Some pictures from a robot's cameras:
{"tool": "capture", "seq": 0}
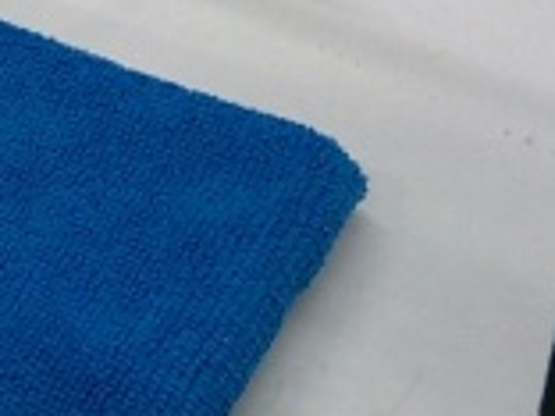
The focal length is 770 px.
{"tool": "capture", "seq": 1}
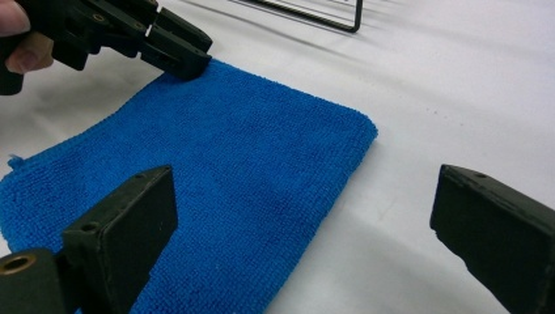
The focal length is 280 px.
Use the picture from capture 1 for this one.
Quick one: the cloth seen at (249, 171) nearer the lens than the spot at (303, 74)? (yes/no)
yes

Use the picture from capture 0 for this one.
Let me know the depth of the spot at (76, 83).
17.1 cm

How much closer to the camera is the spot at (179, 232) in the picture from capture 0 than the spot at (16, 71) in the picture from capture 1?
2.7 cm

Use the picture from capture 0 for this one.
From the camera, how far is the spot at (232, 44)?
19.9 cm

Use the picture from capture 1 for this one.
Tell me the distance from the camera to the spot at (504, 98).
16.5 cm

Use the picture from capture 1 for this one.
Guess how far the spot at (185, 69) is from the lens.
19.4 cm

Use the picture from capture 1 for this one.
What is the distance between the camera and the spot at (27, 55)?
17.1 cm

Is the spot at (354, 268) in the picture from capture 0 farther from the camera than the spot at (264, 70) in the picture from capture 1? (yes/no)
no

